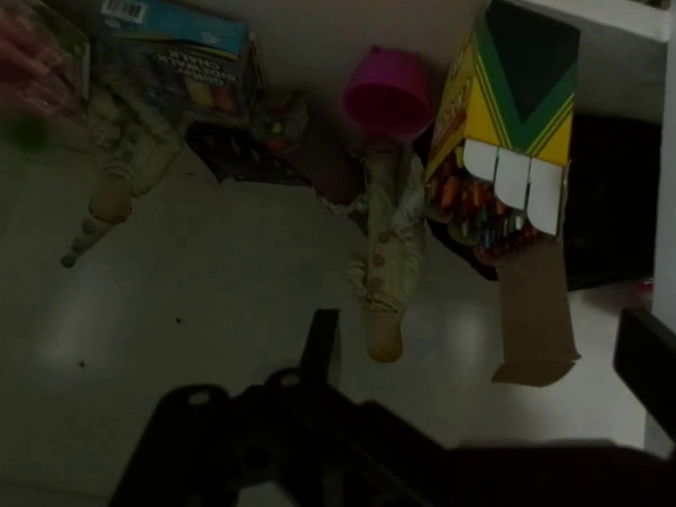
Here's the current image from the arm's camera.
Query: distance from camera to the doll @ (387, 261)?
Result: The depth is 16 inches.
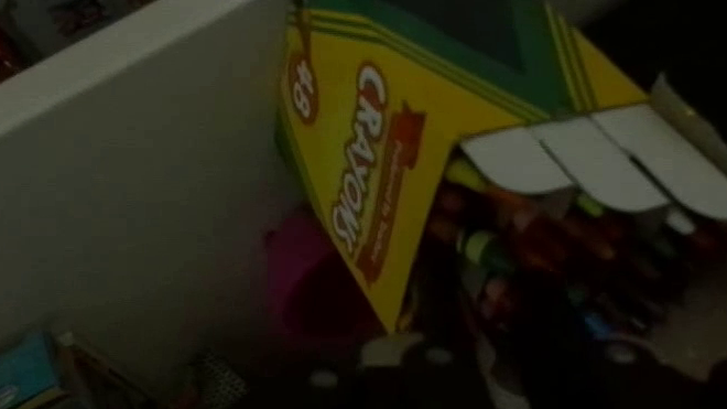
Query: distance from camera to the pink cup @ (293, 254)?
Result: The depth is 11 inches.
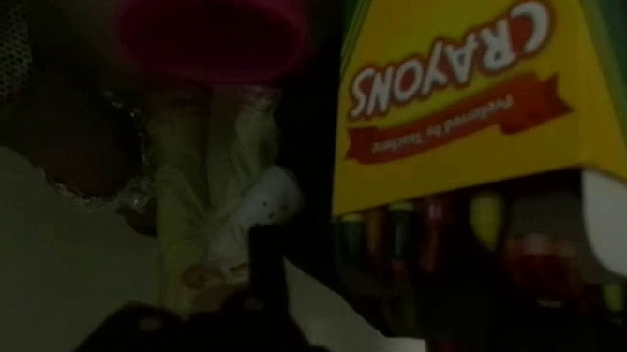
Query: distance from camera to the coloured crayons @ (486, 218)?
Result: The depth is 6 inches.
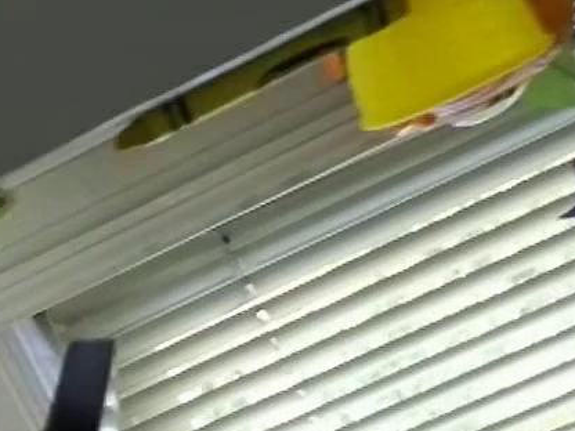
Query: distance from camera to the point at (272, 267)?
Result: The depth is 26 inches.
